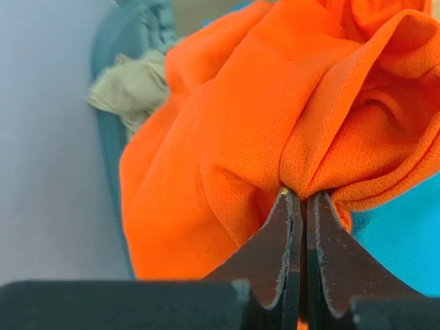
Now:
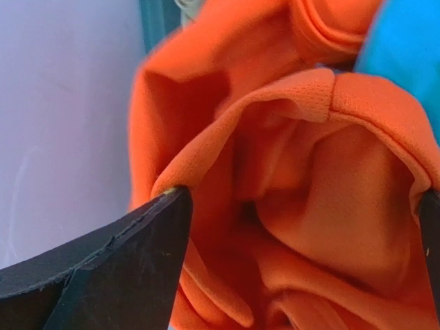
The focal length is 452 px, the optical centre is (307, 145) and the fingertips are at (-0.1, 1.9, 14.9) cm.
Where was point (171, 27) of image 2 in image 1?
[122, 140]
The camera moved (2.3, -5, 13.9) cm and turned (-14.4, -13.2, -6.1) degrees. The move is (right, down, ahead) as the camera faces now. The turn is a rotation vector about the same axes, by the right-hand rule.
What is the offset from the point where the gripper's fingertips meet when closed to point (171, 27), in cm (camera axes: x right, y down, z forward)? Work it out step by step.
Same point in image 1: (122, 140)
Lens distortion: small
Corrected for the turn = (122, 140) rotated by (14.4, 13.2, 6.1) degrees = (238, 13)
Parallax in x = 238 − 171 = 67 px
Pixels from centre = 238 − 307 = -69 px
Depth = (focal length × move right − pixels from centre × move ahead) ÷ parallax = (452 × 2.3 − (-69) × 13.9) ÷ 67 = (1039.6 − (-959.1)) ÷ 67 = 1998.7 ÷ 67 = 29.8 cm
Right of the camera = (x − centre x) × depth ÷ focal length = (171 − 307) × 29.8 ÷ 452 = -9.0 cm
Down from the camera = (y − centre y) × depth ÷ focal length = (27 − 145) × 29.8 ÷ 452 = -7.8 cm
Offset = (right, down, depth) − fingertips = (-9.0, -7.8, 29.8) − (-0.1, 1.9, 14.9) = (-8.9, -9.7, 14.9) cm
Between the fingers? no
